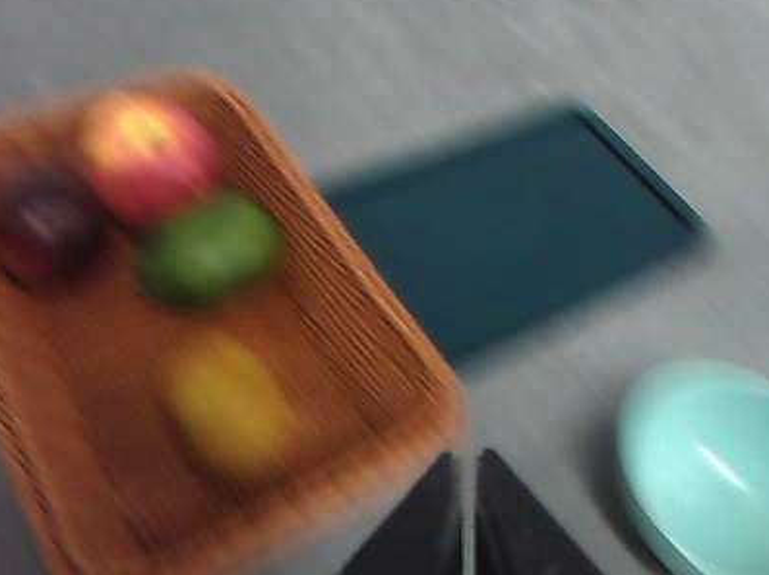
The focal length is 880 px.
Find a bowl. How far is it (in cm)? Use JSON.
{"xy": [746, 496], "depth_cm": 49.2}
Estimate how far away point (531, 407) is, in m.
0.518
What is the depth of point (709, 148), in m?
0.703
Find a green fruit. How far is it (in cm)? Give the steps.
Pixel: (225, 244)
Edge pixels: (144, 288), (271, 217)
Apparent size = √((271 - 144)² + (288 - 217)²) = 145 px
True size ≈ 7.8 cm
Distance = focal length × true size / apparent size = 880 × 7.8 / 145 = 47.3 cm
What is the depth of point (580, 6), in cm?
80.6
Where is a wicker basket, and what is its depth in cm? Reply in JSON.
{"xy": [138, 531], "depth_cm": 42.3}
